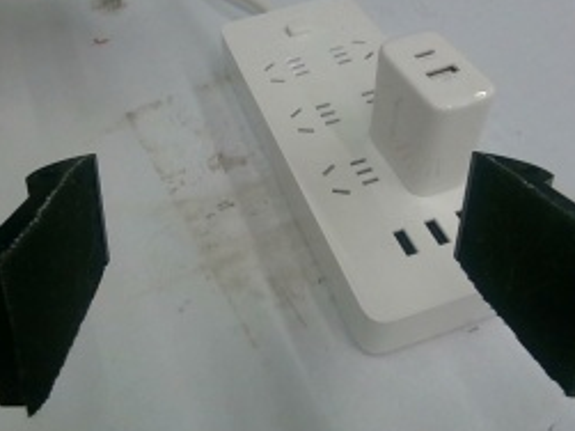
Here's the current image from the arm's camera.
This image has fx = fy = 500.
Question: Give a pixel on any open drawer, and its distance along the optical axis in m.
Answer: The camera can't see the open drawer from here.

Question: Find the distance between the spot at x=337, y=152 and the camera. In m, please. A rough figure will do. Tell me briefly.
Answer: Estimated at 0.23 m.

